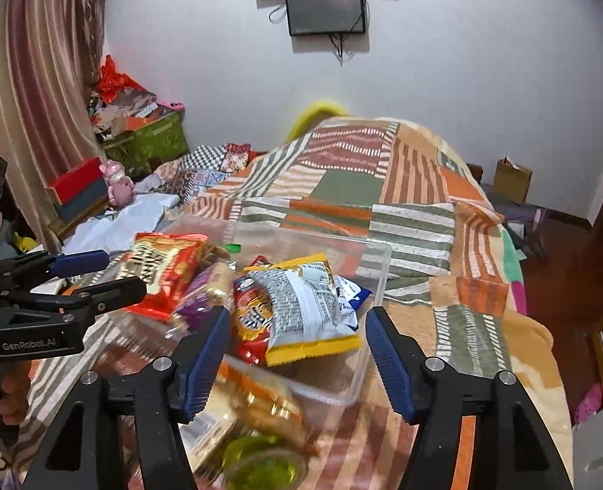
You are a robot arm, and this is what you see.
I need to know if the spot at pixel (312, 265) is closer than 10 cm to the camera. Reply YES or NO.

NO

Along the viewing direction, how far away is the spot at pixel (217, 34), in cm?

116.0 cm

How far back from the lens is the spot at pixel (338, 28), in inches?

38.7 in

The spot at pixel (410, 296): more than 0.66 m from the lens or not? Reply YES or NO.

NO

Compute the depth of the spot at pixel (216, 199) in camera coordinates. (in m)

0.466 m

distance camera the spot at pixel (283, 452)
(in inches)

4.9 in

